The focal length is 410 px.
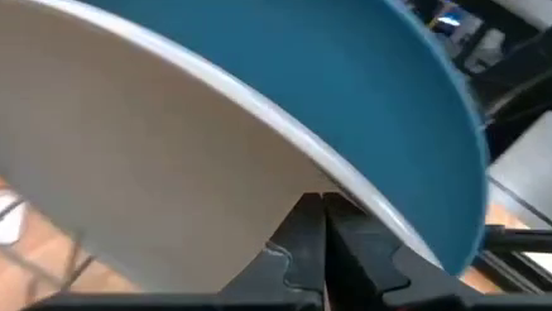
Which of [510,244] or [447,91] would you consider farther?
[510,244]

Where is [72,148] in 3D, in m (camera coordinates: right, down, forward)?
(-0.086, -0.003, 0.175)

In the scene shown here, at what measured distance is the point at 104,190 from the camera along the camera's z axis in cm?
18.8

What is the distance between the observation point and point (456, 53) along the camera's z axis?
321.7 cm

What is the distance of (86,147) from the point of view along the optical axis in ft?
0.564

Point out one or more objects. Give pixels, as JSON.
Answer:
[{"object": "bright blue plate", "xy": [296, 25]}]

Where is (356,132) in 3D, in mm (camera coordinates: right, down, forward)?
(31, -9, 154)

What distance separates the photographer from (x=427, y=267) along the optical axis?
66mm

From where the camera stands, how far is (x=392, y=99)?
0.152m

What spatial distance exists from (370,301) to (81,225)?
18.4 cm

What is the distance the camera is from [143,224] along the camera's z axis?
0.191 m

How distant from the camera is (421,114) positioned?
15.4cm

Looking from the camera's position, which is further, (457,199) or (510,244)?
(510,244)

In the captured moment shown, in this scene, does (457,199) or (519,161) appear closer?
(457,199)

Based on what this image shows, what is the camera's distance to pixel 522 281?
519 millimetres

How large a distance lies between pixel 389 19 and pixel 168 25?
0.083 m

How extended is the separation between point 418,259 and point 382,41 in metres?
0.097

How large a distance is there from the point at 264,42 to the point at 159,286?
0.438ft
